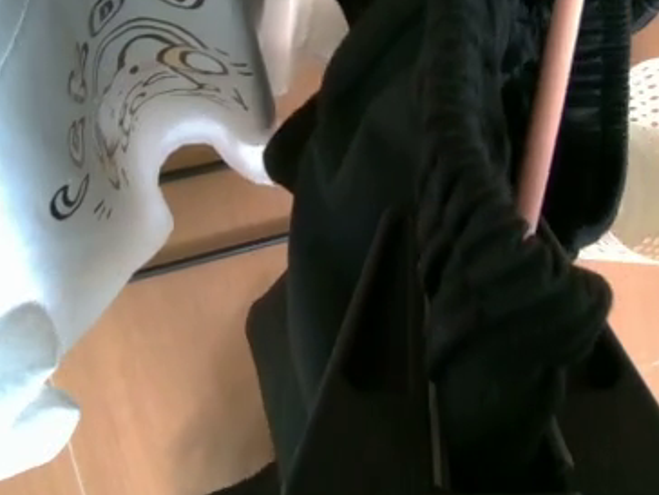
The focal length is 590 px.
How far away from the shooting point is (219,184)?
1.19 metres

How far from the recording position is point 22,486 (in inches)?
44.68

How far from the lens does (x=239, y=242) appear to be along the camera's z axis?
46.68 inches

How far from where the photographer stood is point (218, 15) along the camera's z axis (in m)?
0.34

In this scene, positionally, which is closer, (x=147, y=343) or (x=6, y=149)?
(x=6, y=149)

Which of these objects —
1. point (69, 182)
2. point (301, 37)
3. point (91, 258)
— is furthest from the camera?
point (301, 37)

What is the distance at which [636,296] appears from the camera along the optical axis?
4.365 feet

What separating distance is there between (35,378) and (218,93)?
261 millimetres

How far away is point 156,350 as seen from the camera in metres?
1.18

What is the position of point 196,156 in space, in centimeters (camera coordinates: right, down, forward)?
(-24.3, -17.0, 115.2)

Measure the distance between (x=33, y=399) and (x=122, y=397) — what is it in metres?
0.77

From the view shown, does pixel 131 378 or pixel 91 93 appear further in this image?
pixel 131 378

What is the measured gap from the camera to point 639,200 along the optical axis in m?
1.25

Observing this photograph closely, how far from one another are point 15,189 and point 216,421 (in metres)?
0.95

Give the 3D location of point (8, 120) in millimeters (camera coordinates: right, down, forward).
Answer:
(-130, -52, 263)

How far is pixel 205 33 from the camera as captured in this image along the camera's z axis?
0.37 m

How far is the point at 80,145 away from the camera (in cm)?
34.7

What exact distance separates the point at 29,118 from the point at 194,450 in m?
1.00

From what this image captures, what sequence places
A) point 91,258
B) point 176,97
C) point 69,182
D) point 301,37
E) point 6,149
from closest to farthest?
1. point 6,149
2. point 69,182
3. point 91,258
4. point 176,97
5. point 301,37

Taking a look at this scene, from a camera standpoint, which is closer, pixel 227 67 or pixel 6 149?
pixel 6 149

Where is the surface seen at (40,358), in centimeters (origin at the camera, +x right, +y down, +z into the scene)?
(-19.1, 7.4, 42.9)

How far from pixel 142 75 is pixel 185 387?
81.8 centimetres

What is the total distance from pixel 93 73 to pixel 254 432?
3.079ft
